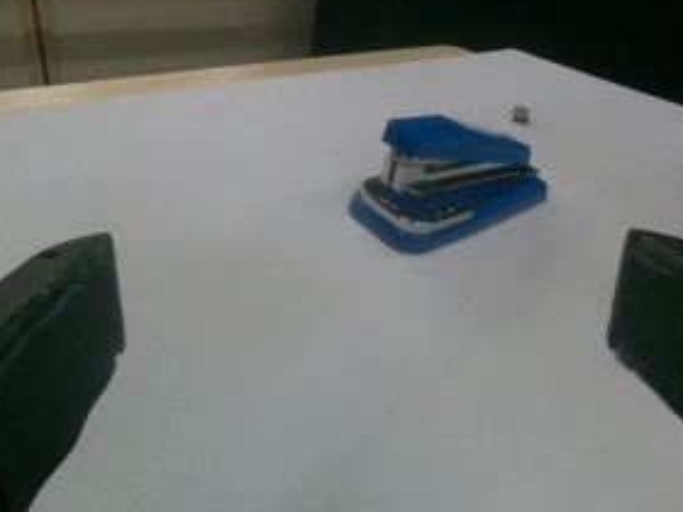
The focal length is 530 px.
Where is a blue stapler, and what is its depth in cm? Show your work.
Location: (457, 181)
Opposite edges: (353, 212), (515, 139)
Size in the image = √((515 - 353)² + (212 - 139)²) = 178 px
Real size ≈ 10.8 cm
Distance from the camera = focal length · real size / size in the image = 530 · 10.8 / 178 = 32.2 cm
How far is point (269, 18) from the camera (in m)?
1.758
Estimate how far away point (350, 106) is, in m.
0.453
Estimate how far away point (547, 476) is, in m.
0.180
